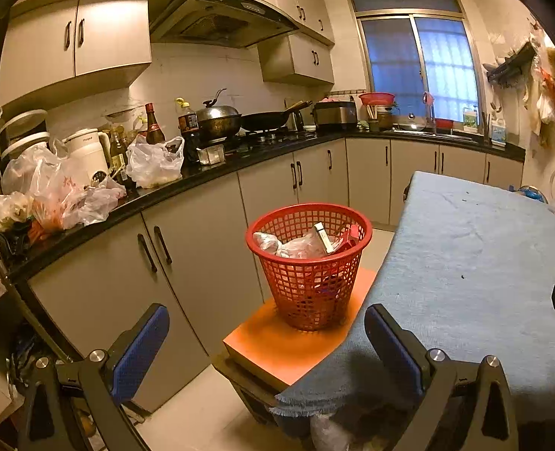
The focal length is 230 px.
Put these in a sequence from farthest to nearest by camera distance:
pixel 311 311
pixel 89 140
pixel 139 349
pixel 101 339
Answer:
1. pixel 89 140
2. pixel 101 339
3. pixel 311 311
4. pixel 139 349

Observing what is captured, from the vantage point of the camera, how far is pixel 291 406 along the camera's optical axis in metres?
0.18

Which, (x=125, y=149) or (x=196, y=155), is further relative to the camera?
(x=196, y=155)

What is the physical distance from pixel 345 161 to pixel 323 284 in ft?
5.06

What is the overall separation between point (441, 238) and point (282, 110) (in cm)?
185.9

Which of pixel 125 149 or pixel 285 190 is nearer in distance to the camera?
pixel 125 149

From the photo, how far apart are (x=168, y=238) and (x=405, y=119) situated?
2154 mm

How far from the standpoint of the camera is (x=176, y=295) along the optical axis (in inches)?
27.46

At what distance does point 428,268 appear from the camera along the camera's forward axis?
0.797 feet

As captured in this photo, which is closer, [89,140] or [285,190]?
[89,140]

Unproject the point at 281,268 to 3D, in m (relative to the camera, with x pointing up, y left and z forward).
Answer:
(-0.061, -0.005, 0.324)

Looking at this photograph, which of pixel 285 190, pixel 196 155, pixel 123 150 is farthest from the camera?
pixel 285 190

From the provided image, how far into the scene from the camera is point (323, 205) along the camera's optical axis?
1.510ft

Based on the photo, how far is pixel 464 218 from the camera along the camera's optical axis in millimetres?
349

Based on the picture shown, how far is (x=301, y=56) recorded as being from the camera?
1.45 metres

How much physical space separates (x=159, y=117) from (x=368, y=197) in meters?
1.57

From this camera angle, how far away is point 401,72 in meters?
1.61

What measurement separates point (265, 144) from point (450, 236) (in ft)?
3.18

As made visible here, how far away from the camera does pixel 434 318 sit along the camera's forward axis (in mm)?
176

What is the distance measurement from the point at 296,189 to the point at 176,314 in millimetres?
829

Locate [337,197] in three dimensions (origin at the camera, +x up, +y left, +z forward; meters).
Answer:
(0.209, -0.441, 1.661)

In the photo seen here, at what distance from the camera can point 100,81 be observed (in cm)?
60.0

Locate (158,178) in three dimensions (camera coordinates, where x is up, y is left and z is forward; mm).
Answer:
(147, 357, 622)
